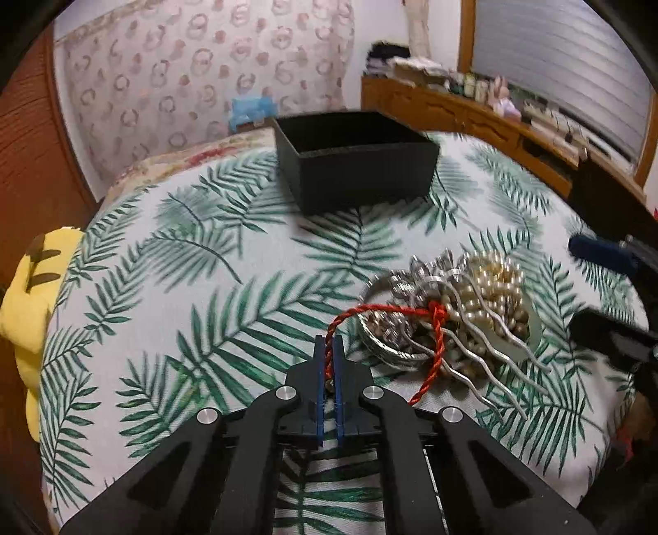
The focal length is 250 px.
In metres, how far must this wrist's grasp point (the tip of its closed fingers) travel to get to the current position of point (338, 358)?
0.03

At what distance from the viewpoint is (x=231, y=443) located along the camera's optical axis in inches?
2.45

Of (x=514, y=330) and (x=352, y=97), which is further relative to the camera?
(x=352, y=97)

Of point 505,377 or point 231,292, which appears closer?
point 505,377

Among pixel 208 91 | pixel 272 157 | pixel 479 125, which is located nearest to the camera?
pixel 272 157

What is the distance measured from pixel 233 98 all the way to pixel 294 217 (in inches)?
77.67

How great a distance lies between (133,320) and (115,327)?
0.066 feet

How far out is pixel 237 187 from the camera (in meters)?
0.24

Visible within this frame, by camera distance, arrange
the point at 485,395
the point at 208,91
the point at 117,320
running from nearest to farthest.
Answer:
1. the point at 485,395
2. the point at 117,320
3. the point at 208,91

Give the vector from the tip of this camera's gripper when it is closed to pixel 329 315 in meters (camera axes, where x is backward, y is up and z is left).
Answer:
(-0.016, 0.015, -0.001)

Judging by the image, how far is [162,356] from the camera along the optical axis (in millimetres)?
127

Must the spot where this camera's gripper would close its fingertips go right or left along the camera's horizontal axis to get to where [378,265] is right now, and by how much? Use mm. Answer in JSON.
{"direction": "right", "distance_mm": 35}

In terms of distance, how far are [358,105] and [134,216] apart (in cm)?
230.0

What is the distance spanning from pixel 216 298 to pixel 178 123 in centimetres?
202.1

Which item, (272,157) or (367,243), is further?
(272,157)

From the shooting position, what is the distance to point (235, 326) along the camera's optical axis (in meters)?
0.14

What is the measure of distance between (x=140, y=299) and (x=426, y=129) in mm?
1767

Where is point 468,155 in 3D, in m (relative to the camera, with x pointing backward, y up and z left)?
(-0.310, 0.191, -0.215)

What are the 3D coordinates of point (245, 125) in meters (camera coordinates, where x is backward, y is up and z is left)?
(-1.516, 1.121, 0.602)

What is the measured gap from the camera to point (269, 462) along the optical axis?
0.05 metres

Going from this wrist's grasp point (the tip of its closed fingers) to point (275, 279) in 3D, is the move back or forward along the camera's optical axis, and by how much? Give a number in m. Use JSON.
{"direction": "forward", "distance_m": 0.033}

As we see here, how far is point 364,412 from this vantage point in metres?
0.07

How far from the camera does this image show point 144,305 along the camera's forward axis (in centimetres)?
14.9

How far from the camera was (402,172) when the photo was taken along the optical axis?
192 mm

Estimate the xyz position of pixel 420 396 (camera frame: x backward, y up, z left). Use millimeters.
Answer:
(-109, -56, -45)

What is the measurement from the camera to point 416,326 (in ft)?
0.41

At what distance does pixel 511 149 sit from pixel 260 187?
4.329 ft
